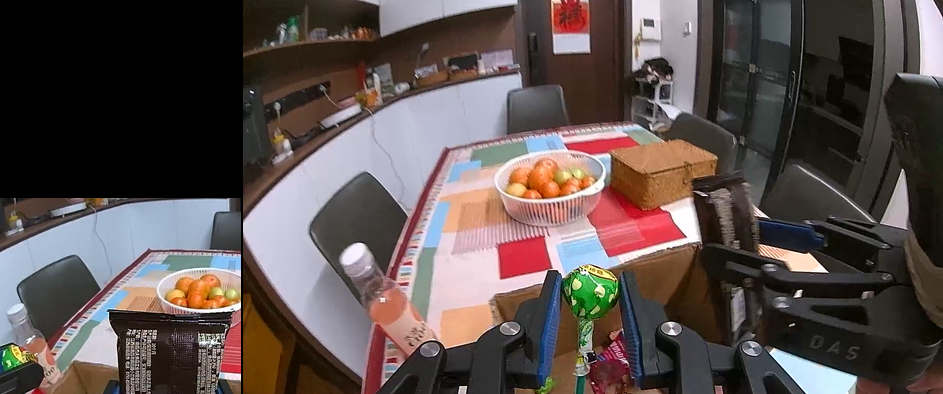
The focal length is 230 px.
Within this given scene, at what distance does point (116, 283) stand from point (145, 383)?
0.793 meters

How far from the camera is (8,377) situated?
0.121 metres

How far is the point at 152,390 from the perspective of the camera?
0.345 ft

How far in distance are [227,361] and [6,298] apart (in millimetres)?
988

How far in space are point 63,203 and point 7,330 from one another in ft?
4.144

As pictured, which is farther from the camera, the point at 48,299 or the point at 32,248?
the point at 32,248

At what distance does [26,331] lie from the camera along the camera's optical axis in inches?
15.95

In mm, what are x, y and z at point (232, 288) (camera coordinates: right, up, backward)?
(313, 25, -599)

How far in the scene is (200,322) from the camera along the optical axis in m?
0.108

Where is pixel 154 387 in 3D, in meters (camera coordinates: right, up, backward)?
(0.015, -0.044, -0.105)

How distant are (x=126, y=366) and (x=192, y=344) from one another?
0.113 feet

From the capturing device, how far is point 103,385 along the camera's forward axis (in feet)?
0.964

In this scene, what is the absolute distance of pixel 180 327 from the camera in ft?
0.359

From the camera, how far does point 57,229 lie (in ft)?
4.282

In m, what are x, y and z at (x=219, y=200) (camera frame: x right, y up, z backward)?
(0.763, 0.804, -1.661)

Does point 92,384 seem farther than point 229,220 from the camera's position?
No

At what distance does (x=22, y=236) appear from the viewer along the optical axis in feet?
3.580

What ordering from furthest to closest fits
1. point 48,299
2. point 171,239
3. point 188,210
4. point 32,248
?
point 171,239
point 188,210
point 32,248
point 48,299

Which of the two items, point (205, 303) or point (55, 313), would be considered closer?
point (205, 303)

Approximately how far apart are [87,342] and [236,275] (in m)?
0.463

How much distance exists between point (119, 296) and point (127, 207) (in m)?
1.467

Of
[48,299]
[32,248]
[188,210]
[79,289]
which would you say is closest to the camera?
[48,299]

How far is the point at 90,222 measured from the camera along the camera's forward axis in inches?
61.98
